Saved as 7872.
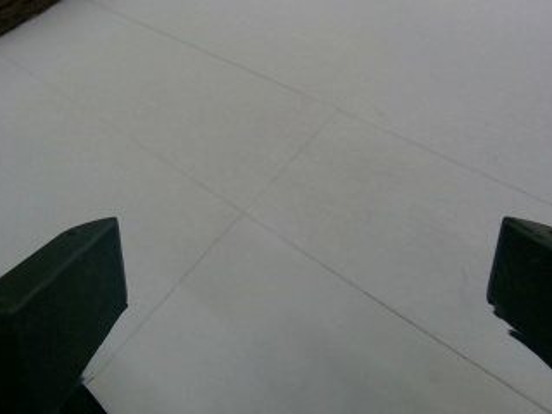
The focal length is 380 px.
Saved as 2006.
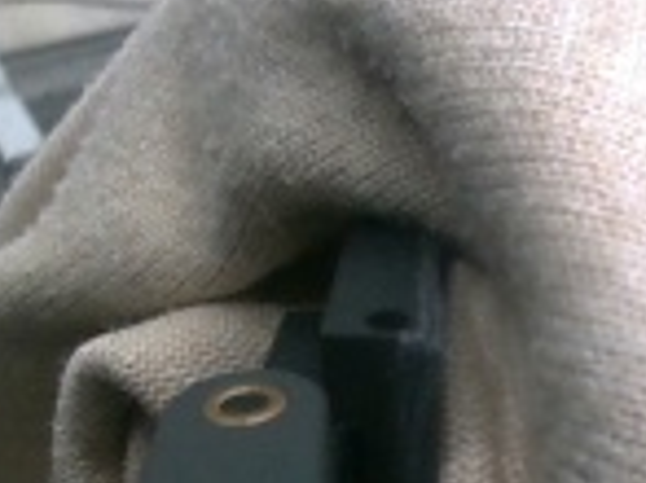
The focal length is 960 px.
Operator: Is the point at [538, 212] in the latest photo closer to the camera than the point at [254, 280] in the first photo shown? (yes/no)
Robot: Yes
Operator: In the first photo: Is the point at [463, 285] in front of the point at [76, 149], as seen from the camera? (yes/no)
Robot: Yes
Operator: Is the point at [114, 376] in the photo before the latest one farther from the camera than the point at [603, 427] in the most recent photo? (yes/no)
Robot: Yes
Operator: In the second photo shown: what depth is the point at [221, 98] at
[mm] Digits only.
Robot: 104
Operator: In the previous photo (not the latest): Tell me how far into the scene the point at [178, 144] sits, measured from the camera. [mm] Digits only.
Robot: 237
